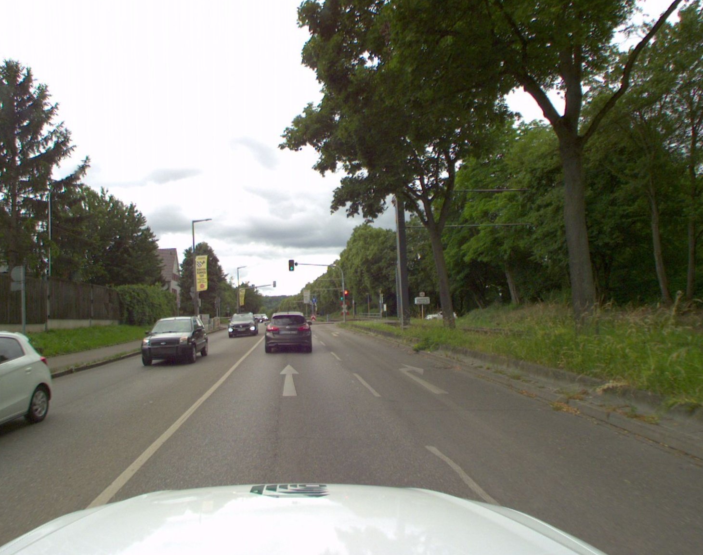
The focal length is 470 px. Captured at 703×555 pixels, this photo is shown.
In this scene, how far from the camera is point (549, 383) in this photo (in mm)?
8843

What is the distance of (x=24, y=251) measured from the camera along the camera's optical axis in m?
22.5

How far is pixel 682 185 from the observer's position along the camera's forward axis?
25016mm

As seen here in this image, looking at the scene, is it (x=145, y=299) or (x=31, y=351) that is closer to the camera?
(x=31, y=351)

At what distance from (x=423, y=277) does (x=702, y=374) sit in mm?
59796

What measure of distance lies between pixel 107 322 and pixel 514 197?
29.0m

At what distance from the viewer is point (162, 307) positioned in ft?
124

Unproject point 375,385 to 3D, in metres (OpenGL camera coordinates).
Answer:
(0.40, -2.13, -9.38)

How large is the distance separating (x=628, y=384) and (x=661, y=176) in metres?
22.1

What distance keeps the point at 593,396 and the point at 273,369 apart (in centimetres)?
716

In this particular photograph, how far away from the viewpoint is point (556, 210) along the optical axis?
28.5m

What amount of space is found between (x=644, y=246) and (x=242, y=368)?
28.3 m

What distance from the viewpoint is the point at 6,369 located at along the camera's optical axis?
570 centimetres

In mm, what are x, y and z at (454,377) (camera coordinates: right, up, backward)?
(2155, -2194, -10600)

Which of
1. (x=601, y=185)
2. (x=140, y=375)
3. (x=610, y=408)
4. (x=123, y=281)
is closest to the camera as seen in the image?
(x=610, y=408)

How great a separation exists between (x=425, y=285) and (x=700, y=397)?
60003mm

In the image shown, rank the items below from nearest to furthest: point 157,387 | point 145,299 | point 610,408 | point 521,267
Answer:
point 610,408
point 157,387
point 145,299
point 521,267

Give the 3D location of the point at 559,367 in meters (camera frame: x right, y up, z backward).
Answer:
(3.68, -1.64, -9.10)

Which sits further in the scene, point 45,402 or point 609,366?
point 609,366

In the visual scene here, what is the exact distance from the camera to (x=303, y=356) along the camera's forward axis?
610 inches

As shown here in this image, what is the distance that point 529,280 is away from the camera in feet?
128

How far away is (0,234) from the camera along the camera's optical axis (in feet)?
68.2

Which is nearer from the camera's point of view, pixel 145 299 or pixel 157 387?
pixel 157 387
